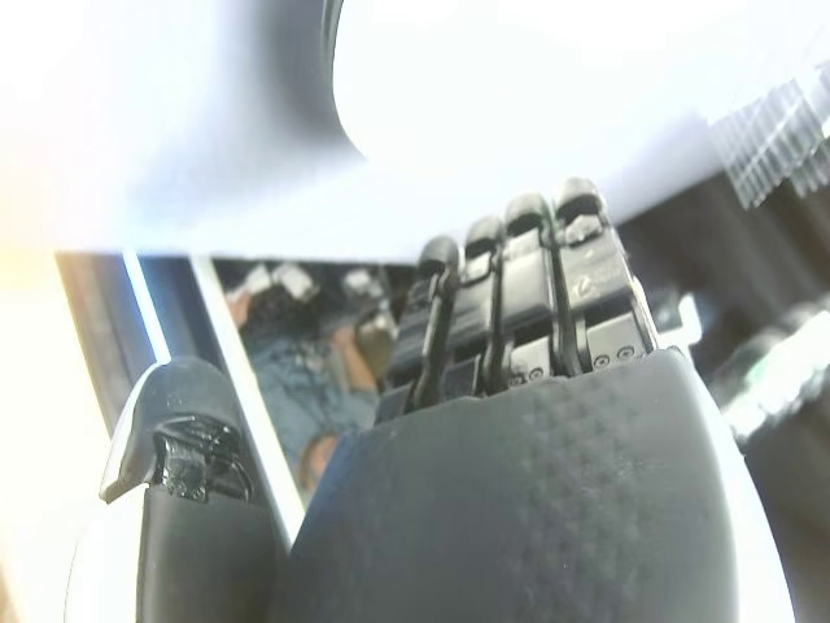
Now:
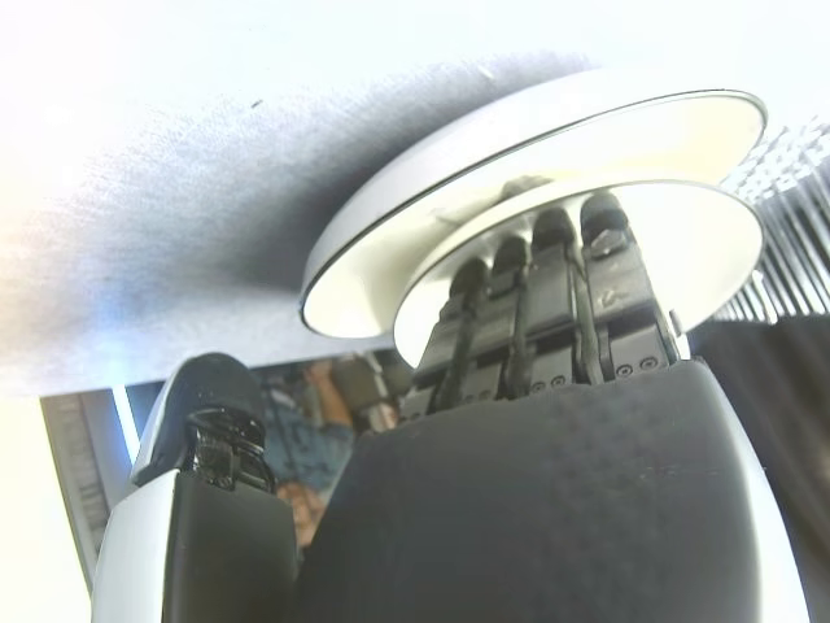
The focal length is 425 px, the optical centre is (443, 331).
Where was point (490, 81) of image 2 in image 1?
out of view
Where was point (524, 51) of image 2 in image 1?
out of view
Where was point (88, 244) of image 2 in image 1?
out of view
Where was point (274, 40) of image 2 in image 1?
out of view
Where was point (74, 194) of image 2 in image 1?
out of view
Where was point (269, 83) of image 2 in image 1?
out of view
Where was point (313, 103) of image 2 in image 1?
out of view
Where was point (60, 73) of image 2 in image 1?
out of view
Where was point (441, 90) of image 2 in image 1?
out of view
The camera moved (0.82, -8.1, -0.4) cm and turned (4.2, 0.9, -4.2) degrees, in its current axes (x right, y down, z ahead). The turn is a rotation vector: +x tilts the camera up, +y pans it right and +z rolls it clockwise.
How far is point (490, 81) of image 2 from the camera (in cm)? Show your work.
In image 1: out of view, so can't triangulate
Depth by eye ≈ 11.4 cm
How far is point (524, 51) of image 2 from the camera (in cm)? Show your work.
In image 1: out of view, so can't triangulate
Depth by eye ≈ 10.8 cm
